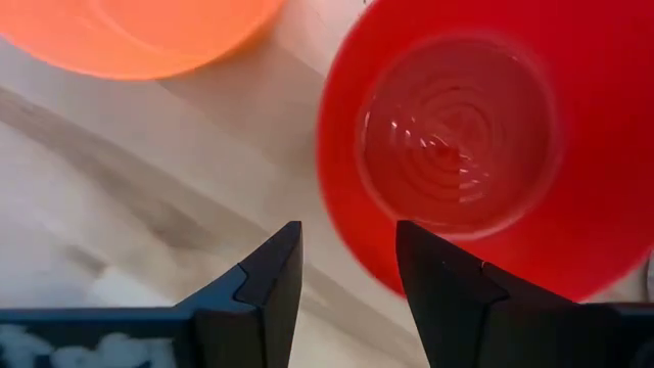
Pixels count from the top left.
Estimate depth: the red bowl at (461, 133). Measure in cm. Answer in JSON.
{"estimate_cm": 14.7}
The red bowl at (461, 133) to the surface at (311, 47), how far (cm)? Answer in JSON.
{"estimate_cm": 7.6}
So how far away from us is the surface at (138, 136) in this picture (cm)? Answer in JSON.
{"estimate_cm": 15.1}
